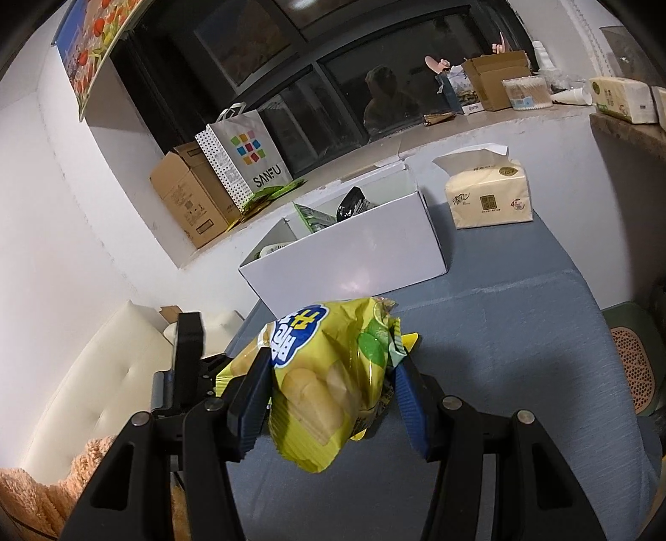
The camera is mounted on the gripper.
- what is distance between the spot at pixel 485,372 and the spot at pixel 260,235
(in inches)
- Best guess: 25.5 in.
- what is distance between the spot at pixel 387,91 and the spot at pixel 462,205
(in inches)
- Best guess: 30.7 in.
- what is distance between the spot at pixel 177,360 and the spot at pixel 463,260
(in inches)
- Best guess: 14.2 in.
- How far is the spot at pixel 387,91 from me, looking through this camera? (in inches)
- That's 33.2 in.
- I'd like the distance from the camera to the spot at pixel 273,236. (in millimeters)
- The spot at pixel 273,236 sits about 506 mm away.
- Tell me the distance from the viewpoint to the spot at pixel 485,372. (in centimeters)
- Roughly 19.1 cm.
